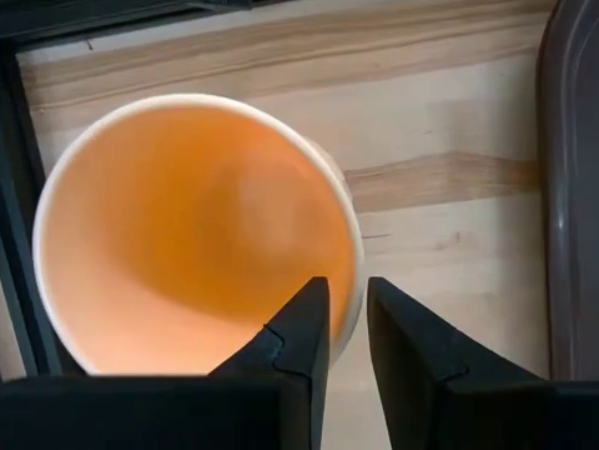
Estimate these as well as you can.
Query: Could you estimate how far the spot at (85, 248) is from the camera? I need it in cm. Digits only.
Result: 12
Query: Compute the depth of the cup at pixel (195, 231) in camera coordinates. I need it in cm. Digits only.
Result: 17
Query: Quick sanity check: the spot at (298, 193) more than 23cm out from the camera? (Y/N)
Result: N
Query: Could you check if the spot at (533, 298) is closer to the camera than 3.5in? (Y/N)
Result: N
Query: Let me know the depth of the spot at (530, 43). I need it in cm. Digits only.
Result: 16
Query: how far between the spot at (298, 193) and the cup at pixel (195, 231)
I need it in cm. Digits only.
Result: 5
